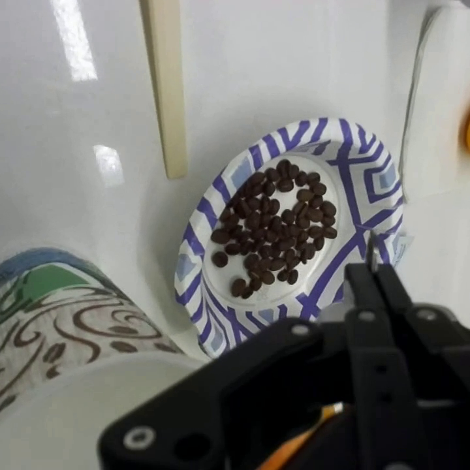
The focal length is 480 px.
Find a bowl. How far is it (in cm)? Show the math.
Location: (324, 144)
Edge pixels: (183, 305), (389, 155)
Apparent span = √((389 − 183)² + (305 − 155)²) = 255 px
Real span ≈ 13.8 cm
Distance from the camera = focal length × real span ÷ apparent span = 480 × 13.8 ÷ 255 = 26.0 cm
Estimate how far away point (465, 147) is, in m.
0.358
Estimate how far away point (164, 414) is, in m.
0.091
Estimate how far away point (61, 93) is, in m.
0.196
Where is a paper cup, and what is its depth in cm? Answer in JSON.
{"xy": [68, 358], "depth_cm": 13.0}
